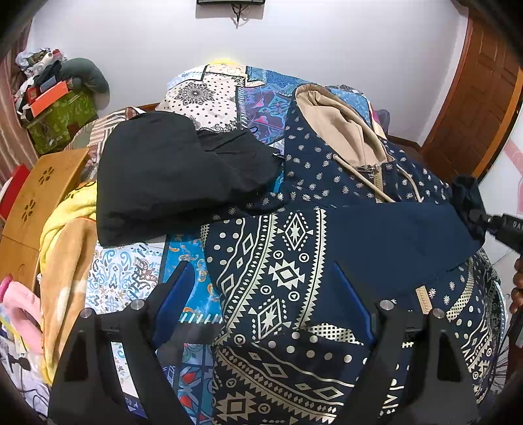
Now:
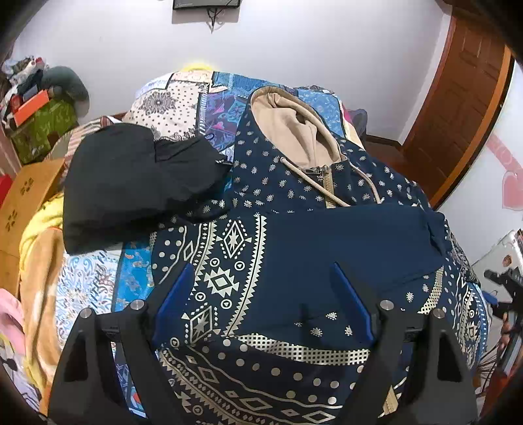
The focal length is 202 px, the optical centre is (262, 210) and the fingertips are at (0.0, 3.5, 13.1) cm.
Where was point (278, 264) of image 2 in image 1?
[341, 256]
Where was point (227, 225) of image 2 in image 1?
[288, 217]
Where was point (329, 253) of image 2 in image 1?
[384, 246]
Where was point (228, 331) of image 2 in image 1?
[300, 323]
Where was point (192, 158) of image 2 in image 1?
[239, 150]
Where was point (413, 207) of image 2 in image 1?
[450, 207]
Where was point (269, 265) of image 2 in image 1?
[332, 256]
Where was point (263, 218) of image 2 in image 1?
[323, 211]
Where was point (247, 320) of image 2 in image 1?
[317, 310]
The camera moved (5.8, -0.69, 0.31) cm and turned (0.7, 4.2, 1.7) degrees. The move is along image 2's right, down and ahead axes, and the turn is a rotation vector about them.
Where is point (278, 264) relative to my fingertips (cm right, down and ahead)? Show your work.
Match in image 1: (341, 256)
Lens distortion: too large to triangulate
Depth ≈ 21.7 cm
Right of the camera = (x − centre x) × depth / focal length = (278 − 262) × 21.7 / 202 = 1.7 cm
Down from the camera = (y − centre y) × depth / focal length = (264 − 210) × 21.7 / 202 = 5.8 cm
From the fingertips = (right, down, depth) − fingertips = (1.7, 5.8, 21.7) − (0.0, 3.5, 13.1) = (1.7, 2.3, 8.6) cm
Between the fingers? no
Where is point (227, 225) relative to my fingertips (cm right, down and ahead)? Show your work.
Match in image 1: (288, 217)
Lens distortion: small
Without the rotation = (288, 217) rotated by (-0.7, -4.2, -1.7) degrees = (273, 219)
Parallax in x = 273 − 227 = 46 px
Pixels from centre = 273 − 262 = 11 px
Depth = (focal length × move right − pixels from centre × move ahead) / parallax = (202 × 5.8 − 11 × 0.31) / 46 = (1171.6 − 3.41) / 46 = 1168.19 / 46 = 25.4 cm
Right of the camera = (x − centre x) × depth / focal length = (227 − 262) × 25.4 / 202 = -4.4 cm
Down from the camera = (y − centre y) × depth / focal length = (225 − 210) × 25.4 / 202 = 1.9 cm
From the fingertips = (right, down, depth) − fingertips = (-4.4, 1.9, 25.4) − (0.0, 3.5, 13.1) = (-4.4, -1.6, 12.3) cm
Between the fingers? no
